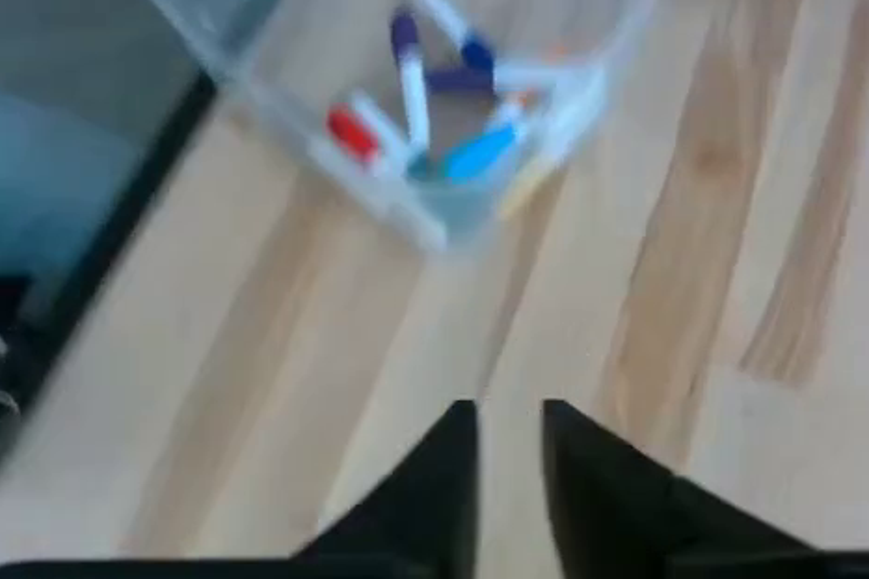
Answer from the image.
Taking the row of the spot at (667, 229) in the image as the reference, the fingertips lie below it.
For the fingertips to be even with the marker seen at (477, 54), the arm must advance 24 cm.
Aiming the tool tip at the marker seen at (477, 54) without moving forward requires 0 cm to the left and 8 cm up.
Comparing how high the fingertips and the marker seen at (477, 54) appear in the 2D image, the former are lower.
